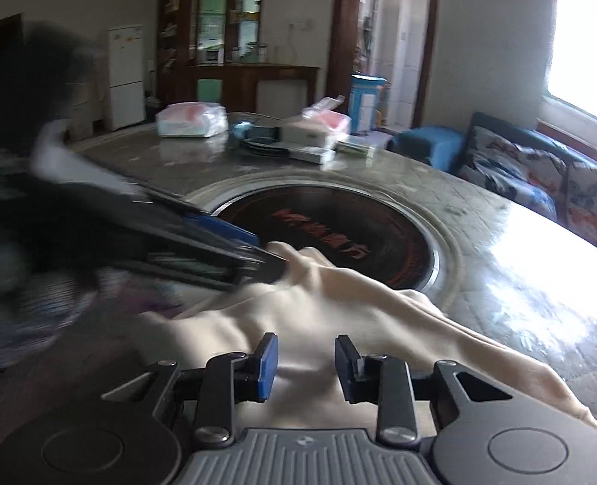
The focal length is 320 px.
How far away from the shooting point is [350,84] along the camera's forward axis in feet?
7.855

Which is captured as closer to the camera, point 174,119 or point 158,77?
point 174,119

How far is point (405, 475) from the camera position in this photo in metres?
0.044

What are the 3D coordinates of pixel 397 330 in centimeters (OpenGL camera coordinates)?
(5.9, -5.1, -17.7)

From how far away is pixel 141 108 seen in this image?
3527mm

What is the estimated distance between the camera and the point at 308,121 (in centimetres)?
50.7

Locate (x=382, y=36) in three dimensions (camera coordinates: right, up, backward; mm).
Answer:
(1091, 2777, -3502)

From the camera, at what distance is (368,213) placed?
0.362m

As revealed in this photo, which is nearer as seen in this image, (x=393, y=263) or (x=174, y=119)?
(x=393, y=263)

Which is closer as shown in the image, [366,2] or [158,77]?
[366,2]

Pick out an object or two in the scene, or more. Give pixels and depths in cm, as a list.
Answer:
- garment (339, 307): 20.2 cm
- cooktop (326, 229): 32.4 cm
- tissue pack (190, 119): 56.8 cm

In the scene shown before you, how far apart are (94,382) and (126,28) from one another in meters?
4.256

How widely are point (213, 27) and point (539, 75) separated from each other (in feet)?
12.889

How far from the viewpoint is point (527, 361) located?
144mm

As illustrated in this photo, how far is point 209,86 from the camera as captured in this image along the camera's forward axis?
318.1 centimetres

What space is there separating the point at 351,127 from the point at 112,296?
10.706ft

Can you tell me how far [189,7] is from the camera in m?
3.056

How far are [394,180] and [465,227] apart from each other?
14.4cm
